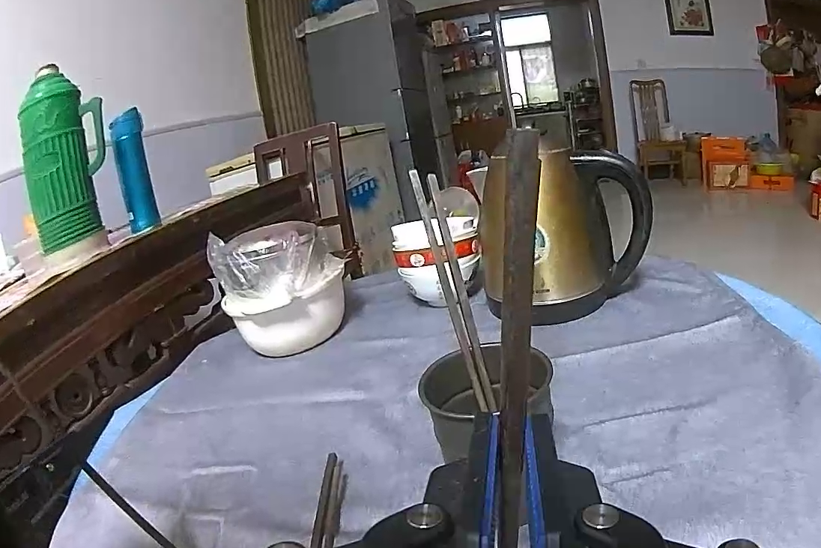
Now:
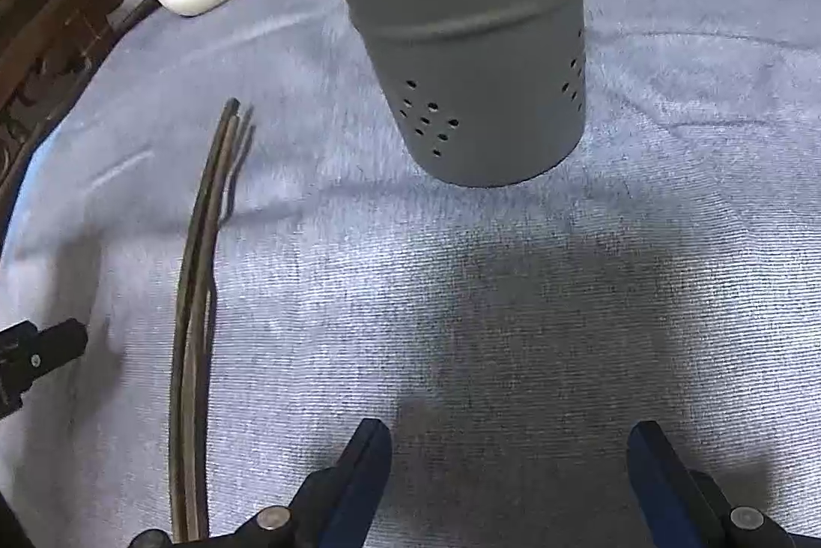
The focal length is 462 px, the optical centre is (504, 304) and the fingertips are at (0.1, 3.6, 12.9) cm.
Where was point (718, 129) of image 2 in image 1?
[638, 480]
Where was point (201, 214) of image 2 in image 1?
[321, 526]
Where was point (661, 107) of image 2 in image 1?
[604, 473]
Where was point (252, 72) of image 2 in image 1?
[334, 433]
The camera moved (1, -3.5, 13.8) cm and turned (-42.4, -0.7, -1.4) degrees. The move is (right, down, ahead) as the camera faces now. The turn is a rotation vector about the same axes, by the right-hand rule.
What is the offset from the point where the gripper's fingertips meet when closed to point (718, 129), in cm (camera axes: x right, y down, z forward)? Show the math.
Same point in image 1: (638, 480)
Lens distortion: too large to triangulate
Depth ≈ 16.5 cm
Right of the camera ≈ 8.7 cm
Down from the camera ≈ -7.2 cm
Offset = (right, down, depth) − fingertips = (8.7, -7.2, 16.5) − (0.1, 3.6, 12.9) = (8.6, -10.8, 3.6) cm
Between the fingers? no
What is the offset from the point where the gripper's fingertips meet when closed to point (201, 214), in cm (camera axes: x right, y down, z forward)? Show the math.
Same point in image 1: (321, 526)
Lens distortion: too large to triangulate
Depth ≈ 17.8 cm
Right of the camera ≈ -14.1 cm
Down from the camera ≈ -4.2 cm
Offset = (right, down, depth) − fingertips = (-14.1, -4.2, 17.8) − (0.1, 3.6, 12.9) = (-14.2, -7.8, 4.9) cm
Between the fingers? no
